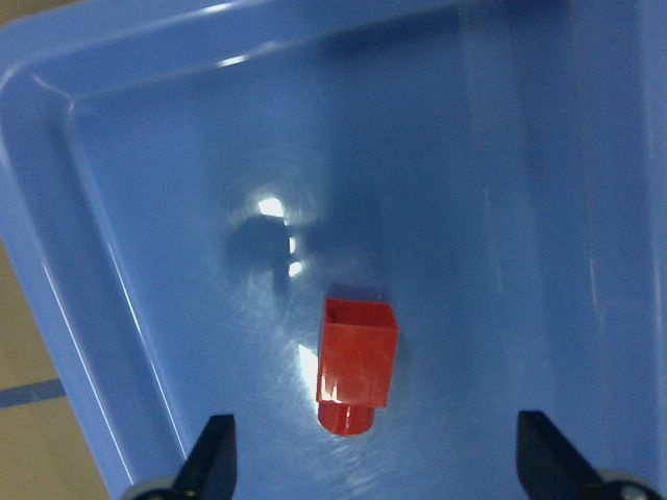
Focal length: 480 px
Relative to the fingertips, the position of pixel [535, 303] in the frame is higher.
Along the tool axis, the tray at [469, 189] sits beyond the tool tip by 6.5 cm.
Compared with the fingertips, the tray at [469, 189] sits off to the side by 4.8 cm right.
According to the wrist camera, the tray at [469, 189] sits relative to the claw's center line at 7.9 cm up.
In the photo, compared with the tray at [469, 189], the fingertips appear lower.
